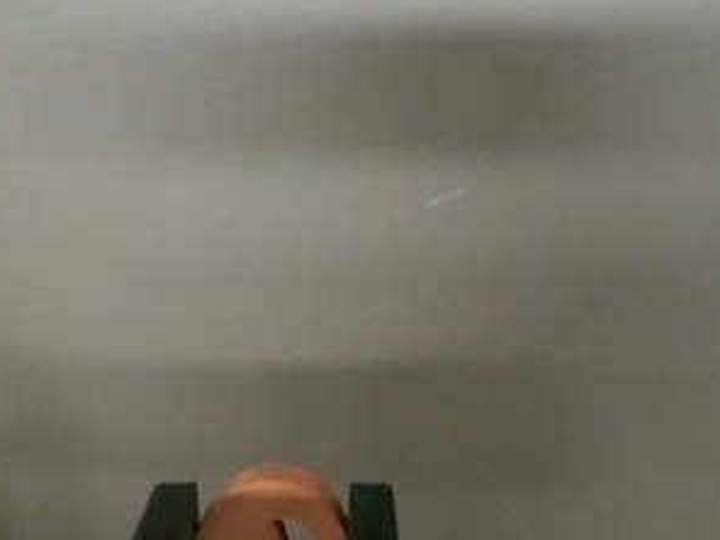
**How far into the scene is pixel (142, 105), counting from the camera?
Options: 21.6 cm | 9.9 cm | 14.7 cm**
21.6 cm

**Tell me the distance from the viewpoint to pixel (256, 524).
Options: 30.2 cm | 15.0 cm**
15.0 cm

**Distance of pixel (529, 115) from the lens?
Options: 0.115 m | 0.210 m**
0.210 m

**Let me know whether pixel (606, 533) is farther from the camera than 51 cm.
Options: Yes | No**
No

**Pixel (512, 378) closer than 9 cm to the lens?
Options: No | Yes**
No

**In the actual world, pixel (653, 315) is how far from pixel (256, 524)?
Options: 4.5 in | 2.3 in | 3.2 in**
4.5 in

